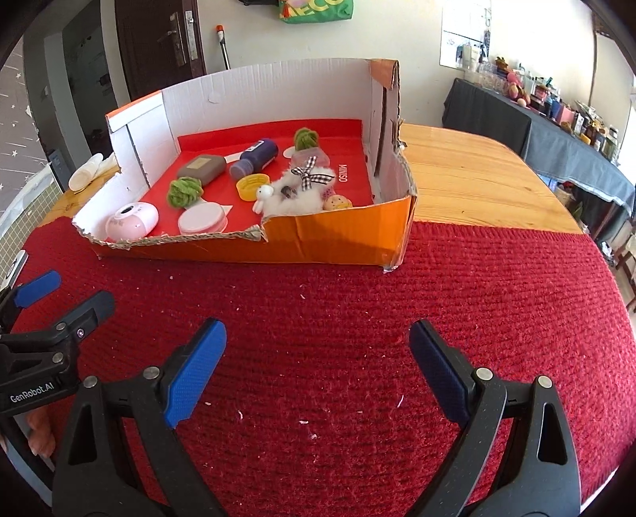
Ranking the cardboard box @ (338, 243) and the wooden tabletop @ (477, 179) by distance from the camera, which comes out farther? I think the wooden tabletop.
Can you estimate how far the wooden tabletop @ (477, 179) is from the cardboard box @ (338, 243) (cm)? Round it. About 23 cm, straight-line.
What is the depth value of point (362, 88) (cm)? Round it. I'd say 23 cm.
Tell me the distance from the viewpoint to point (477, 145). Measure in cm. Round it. Depth: 31 cm.
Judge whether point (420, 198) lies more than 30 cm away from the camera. No.
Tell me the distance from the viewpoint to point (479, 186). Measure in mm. I'd estimate 225 mm.
